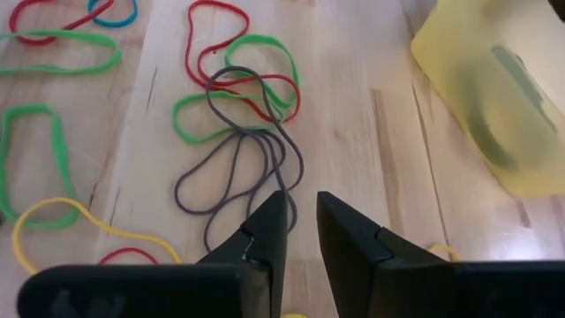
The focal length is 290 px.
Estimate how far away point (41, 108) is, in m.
0.166
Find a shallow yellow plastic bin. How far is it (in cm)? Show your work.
Pixel: (510, 119)
Edges: (459, 123), (531, 77)
Size in pixels = √((531 − 459)² + (123 − 77)²) = 85 px
Physical size ≈ 6.2 cm
Distance from the camera = focal length × physical size / size in pixels = 290 × 6.2 / 85 = 21.2 cm
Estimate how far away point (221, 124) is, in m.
0.192
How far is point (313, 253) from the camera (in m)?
0.175
